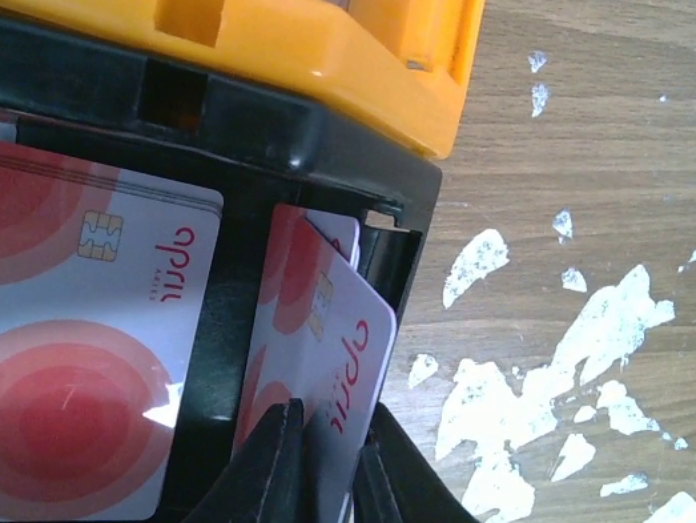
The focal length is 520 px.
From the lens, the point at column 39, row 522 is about 0.118 m away.
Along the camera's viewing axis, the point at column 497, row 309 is 0.165 m out.
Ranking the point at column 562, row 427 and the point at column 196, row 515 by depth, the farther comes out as the point at column 562, row 427.
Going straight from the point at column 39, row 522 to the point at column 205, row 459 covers 0.040 m.
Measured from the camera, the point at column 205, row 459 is 0.138 m away.
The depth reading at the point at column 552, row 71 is 0.155 m.
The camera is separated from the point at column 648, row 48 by 0.162 m.
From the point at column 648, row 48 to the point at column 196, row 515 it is 0.178 m.
